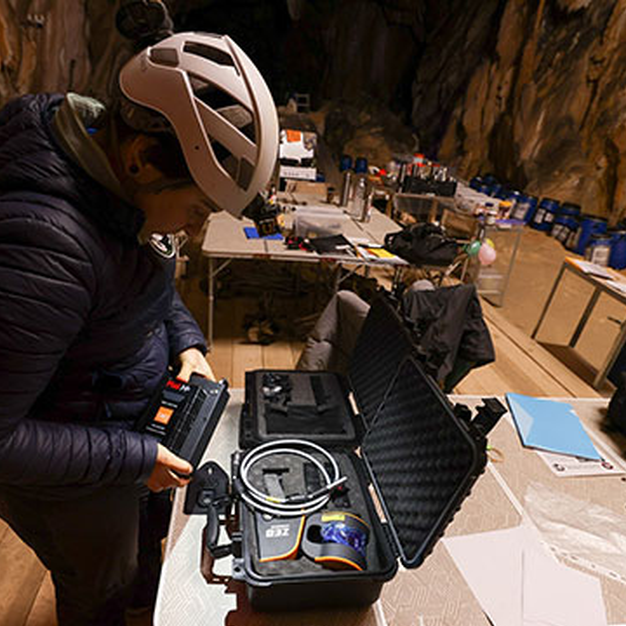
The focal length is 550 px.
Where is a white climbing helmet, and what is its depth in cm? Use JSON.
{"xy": [207, 112], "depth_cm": 71.2}
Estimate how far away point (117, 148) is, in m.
0.749
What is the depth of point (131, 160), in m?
0.747
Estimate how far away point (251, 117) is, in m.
0.744
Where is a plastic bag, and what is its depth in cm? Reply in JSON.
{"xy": [600, 539], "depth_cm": 110.2}
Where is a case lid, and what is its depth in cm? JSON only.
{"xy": [419, 461], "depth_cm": 97.2}
